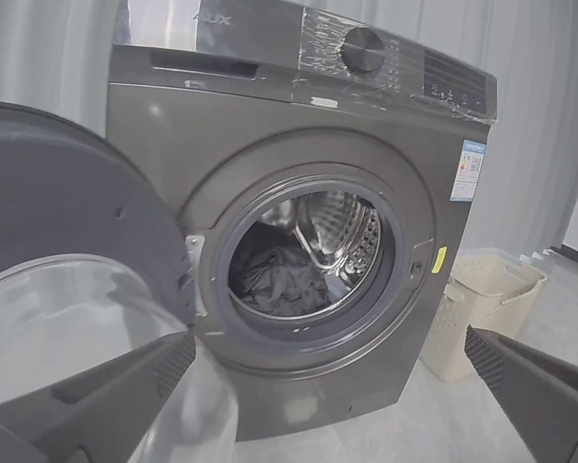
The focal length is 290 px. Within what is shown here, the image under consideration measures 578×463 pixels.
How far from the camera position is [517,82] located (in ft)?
3.35

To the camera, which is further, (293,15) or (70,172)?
(293,15)

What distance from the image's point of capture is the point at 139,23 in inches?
9.59

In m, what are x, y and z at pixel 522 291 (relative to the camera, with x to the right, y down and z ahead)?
(0.799, 0.240, 0.813)

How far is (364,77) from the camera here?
0.32 meters

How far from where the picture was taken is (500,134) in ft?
3.69

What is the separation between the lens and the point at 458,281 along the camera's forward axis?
0.70 meters

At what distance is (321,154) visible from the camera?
14.66 inches

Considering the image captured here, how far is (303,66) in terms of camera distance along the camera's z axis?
301 millimetres

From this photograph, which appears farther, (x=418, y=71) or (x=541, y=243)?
(x=541, y=243)

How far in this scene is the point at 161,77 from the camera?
280 mm

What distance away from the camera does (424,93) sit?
35.2 centimetres

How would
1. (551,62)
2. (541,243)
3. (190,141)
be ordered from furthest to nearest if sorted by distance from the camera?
(541,243)
(551,62)
(190,141)

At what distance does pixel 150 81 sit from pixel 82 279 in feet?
0.73

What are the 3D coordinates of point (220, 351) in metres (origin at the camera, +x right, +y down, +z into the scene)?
(-0.115, 0.199, 0.466)

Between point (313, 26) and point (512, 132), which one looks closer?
point (313, 26)

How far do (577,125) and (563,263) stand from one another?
1063mm

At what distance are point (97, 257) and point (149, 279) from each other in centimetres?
7.6

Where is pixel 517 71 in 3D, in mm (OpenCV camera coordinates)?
(1110, -753, 997)

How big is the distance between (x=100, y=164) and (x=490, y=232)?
5.684 feet

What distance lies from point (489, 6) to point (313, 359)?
1.47 m

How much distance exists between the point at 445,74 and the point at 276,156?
0.29 m

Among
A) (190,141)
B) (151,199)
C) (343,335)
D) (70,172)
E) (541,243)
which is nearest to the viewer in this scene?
(70,172)
